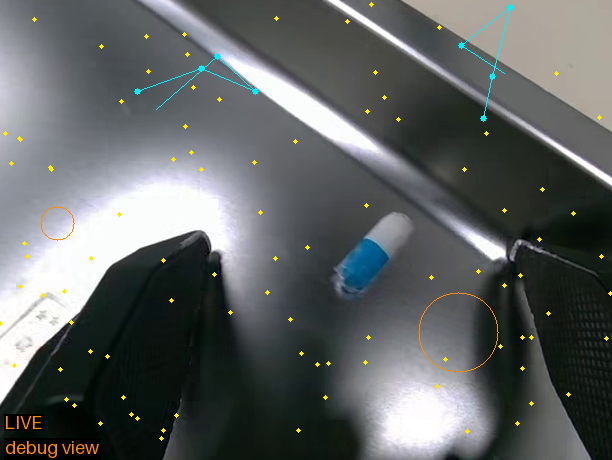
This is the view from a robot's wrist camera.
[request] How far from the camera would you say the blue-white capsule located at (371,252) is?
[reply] 106 millimeters
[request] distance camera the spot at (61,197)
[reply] 115 millimeters
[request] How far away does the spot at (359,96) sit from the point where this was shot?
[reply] 114 millimeters
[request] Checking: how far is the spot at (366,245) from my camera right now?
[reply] 107 millimeters
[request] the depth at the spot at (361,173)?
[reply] 118 millimeters
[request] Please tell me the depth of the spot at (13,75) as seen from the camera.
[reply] 128 millimeters
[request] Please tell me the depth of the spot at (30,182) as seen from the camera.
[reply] 116 millimeters
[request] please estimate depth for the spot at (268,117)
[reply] 125 millimeters
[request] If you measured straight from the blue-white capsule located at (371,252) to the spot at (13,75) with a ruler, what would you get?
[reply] 111 millimeters
